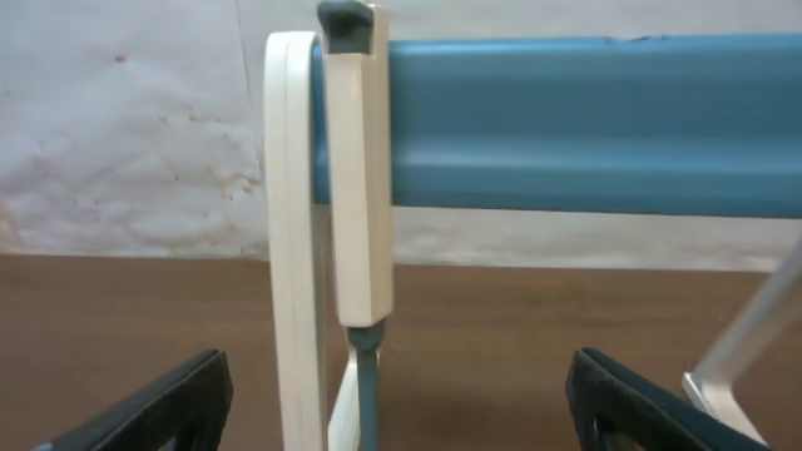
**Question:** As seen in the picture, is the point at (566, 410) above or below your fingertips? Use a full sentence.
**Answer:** The point at (566, 410) appears below the fingertips in the picture.

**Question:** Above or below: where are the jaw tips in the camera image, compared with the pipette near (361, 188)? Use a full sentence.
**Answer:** In the camera image, the jaw tips are below the pipette near (361, 188).

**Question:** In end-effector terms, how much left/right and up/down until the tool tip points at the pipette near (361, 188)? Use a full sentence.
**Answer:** For a straight-on approach to the pipette near (361, 188), shift the end effector 1.5 centimetres left and 1.4 centimetres up.

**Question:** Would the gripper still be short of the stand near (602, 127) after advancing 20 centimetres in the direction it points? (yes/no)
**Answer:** no

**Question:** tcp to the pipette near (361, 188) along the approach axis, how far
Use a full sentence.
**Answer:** Along the tool axis, the pipette near (361, 188) sits beyond the tool tip by 7.0 centimetres.

